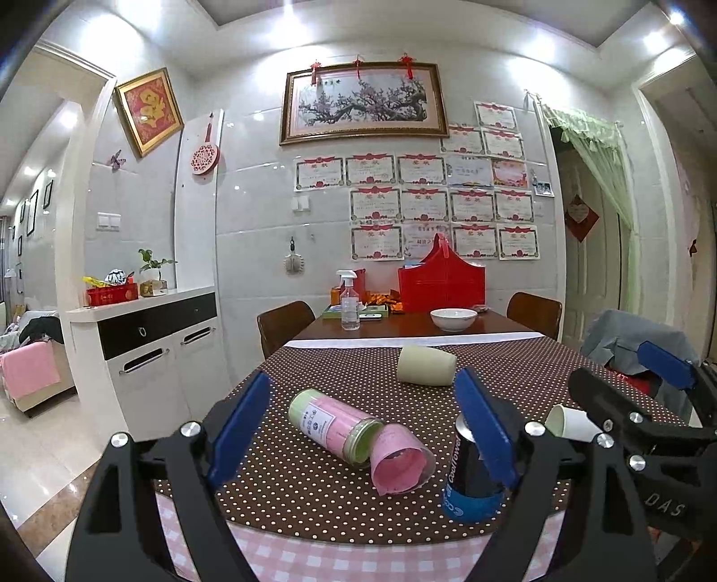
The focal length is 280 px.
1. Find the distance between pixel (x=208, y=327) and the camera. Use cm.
about 143 centimetres
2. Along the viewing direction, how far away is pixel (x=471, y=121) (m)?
about 1.30 metres
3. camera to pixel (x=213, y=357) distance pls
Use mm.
about 1454 millimetres
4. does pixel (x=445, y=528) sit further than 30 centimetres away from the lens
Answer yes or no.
no
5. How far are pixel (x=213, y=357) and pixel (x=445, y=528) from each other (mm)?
about 1595 millimetres
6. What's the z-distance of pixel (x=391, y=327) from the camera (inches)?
about 40 inches
